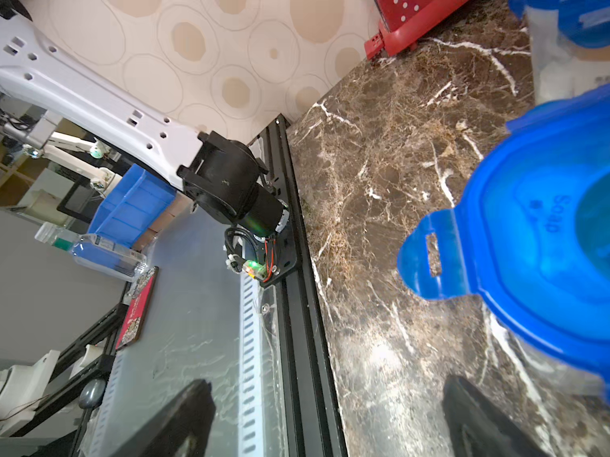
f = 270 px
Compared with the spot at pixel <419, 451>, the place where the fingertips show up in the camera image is higher.
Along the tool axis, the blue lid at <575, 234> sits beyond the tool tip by 1.1 cm.
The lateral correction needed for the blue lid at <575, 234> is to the right.
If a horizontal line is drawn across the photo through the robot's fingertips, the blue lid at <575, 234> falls above it.
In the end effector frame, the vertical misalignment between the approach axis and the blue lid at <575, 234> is 5.3 cm up.
